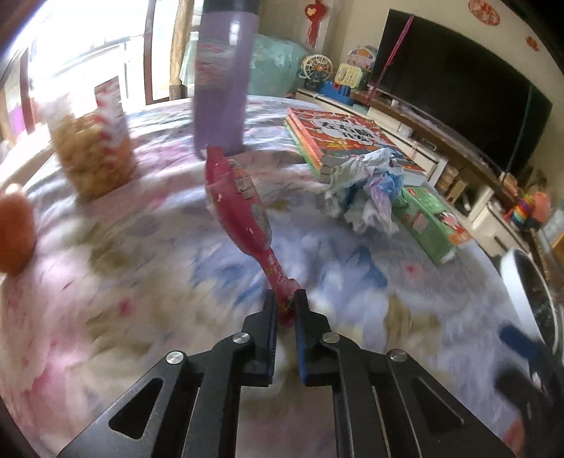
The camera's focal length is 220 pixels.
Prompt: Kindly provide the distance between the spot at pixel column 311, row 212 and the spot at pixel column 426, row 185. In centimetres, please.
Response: 23.8 centimetres.

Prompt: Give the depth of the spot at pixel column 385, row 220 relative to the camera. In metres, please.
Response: 0.160 metres.

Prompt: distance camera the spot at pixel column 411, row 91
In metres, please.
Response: 0.935 metres.

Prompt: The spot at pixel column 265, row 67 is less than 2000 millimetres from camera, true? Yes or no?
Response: Yes.

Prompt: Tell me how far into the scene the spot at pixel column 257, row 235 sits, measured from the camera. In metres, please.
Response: 0.106 metres.

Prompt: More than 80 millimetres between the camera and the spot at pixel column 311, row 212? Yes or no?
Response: Yes.

